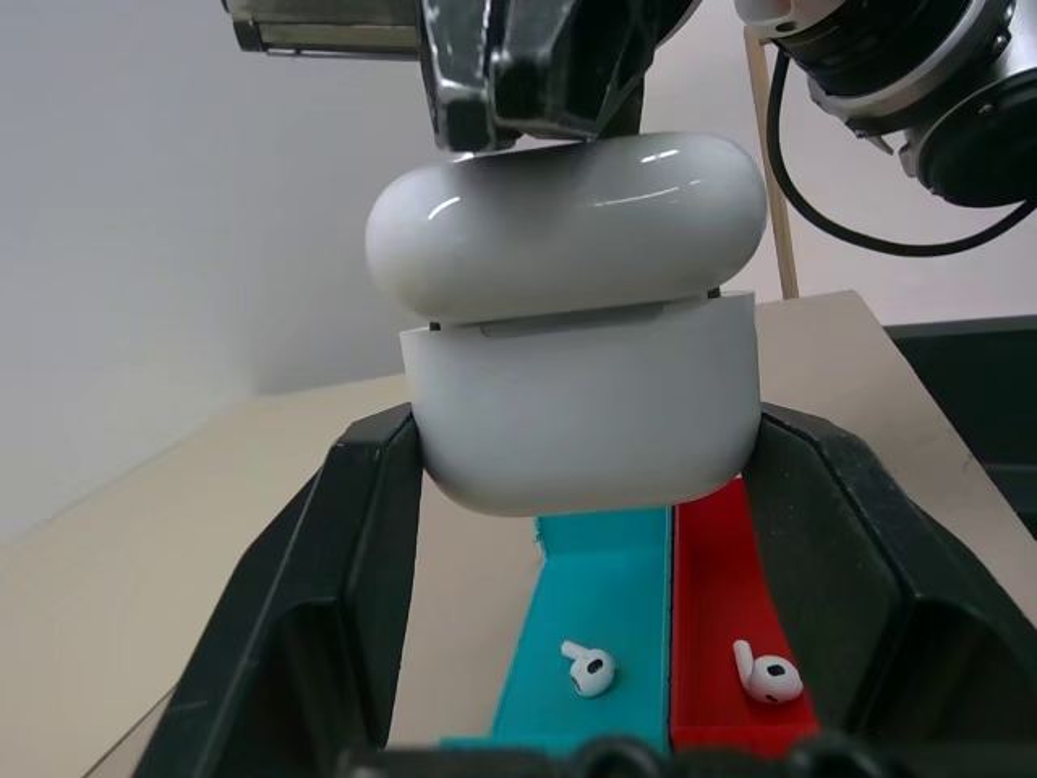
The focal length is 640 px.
Does the small glossy white rounded case surpass 100 millimeters in width?
Answer:
No.
What distance is the tiny glossy white stemmed earbud seen at (592, 671) from the camera at? Use millimeters. Digits only.
Answer:
235
How far away from the viewer does the red plastic tray sit? Use millimeters. Digits only.
Answer:
235
